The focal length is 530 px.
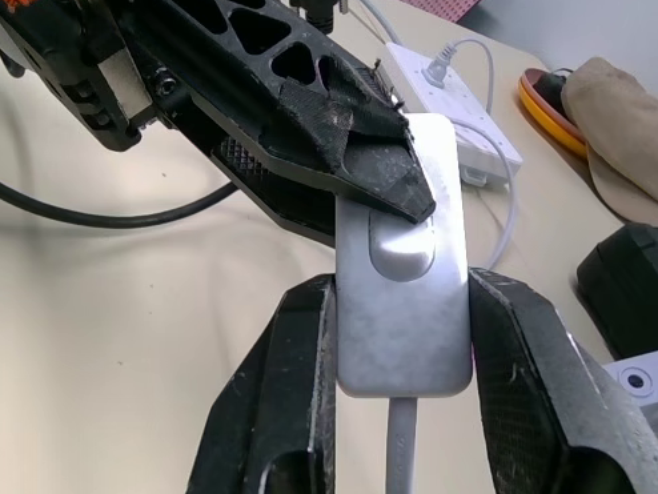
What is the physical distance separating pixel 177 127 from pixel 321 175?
0.065 meters

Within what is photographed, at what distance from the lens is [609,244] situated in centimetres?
35.6

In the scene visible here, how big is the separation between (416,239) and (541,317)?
0.094 ft

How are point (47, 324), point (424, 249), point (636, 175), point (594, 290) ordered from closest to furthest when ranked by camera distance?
1. point (424, 249)
2. point (47, 324)
3. point (594, 290)
4. point (636, 175)

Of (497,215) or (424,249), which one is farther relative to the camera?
(497,215)

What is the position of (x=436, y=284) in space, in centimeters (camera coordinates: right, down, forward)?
(2.0, 0.7, 9.5)

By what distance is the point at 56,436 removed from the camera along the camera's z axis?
0.559 ft

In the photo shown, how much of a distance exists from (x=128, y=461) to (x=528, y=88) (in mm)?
576

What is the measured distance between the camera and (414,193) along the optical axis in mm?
96

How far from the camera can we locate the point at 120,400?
0.187m

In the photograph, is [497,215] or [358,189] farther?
[497,215]

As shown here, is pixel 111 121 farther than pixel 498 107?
No

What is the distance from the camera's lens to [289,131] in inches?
3.81

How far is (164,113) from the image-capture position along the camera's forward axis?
0.137m

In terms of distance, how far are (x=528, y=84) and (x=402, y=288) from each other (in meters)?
0.585

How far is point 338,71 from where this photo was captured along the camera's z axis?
9.9 cm

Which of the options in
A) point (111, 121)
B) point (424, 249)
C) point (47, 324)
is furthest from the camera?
point (47, 324)

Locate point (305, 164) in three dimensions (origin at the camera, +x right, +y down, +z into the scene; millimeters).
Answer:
(-4, -15, 97)

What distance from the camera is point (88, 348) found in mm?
194

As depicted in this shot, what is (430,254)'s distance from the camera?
0.094 meters

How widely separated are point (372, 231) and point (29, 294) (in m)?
0.158

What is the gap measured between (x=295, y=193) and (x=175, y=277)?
11.7 cm

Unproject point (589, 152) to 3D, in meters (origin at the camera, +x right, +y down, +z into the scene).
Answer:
(0.276, -0.100, 0.532)
